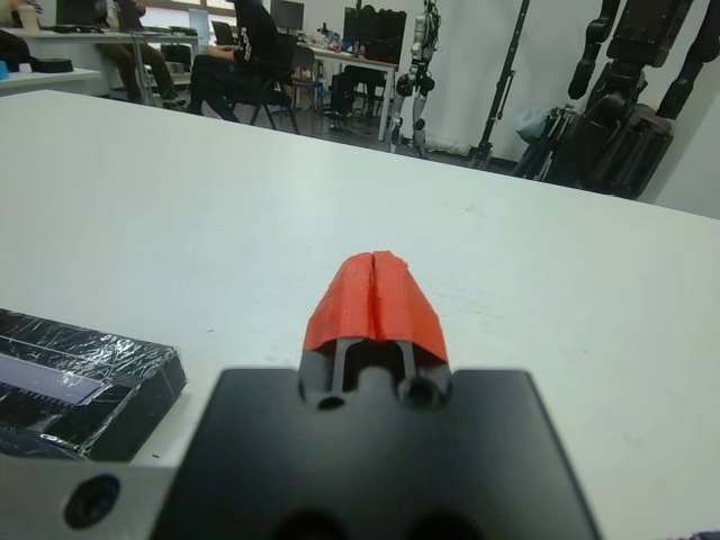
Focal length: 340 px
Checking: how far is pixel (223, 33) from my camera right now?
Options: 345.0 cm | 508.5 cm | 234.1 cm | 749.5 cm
345.0 cm
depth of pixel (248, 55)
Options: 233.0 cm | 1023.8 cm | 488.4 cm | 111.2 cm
233.0 cm
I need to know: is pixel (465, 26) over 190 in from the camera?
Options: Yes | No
No
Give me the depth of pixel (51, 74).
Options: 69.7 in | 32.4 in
32.4 in
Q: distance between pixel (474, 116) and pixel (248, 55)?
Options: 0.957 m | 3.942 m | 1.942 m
1.942 m
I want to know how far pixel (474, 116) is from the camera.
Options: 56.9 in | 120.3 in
120.3 in
